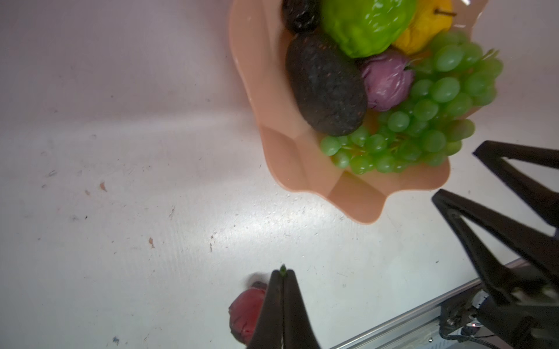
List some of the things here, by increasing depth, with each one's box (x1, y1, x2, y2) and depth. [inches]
green bumpy fruit: [321, 0, 416, 58]; 5.6 in
pink scalloped bowl: [229, 0, 488, 224]; 5.6 in
black wrinkled fruit: [286, 33, 367, 136]; 6.0 in
yellow fruit: [392, 0, 453, 55]; 6.1 in
green grape bunch: [320, 31, 503, 174]; 6.5 in

